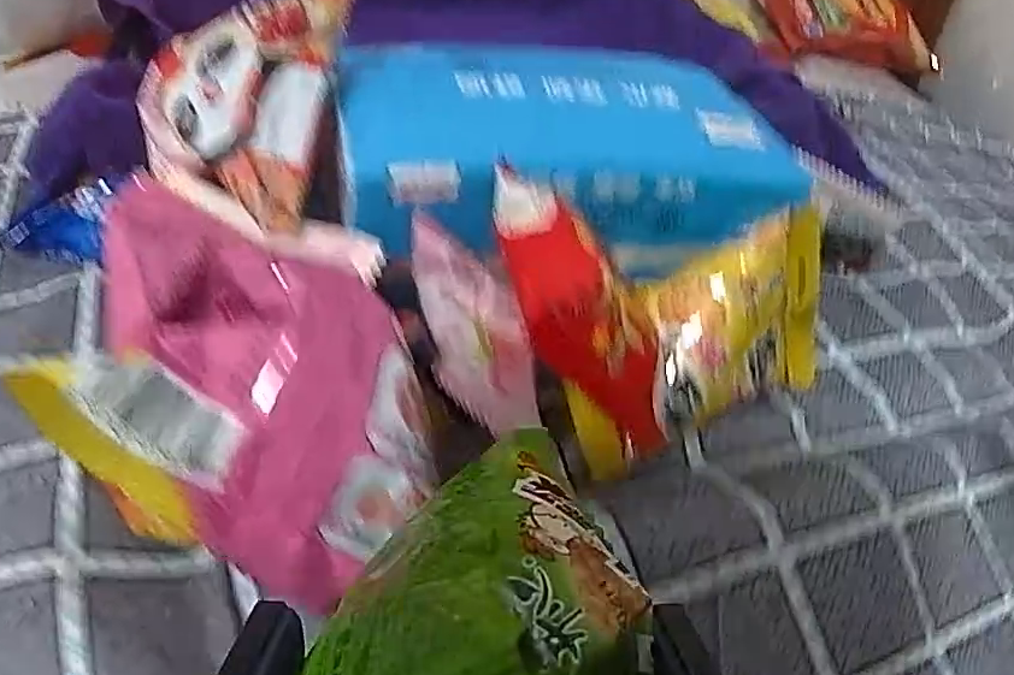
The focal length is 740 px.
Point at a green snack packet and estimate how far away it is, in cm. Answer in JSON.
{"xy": [481, 665], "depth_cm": 8.3}
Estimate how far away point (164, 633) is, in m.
0.146
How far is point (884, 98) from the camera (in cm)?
43.8
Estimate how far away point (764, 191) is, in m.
0.218
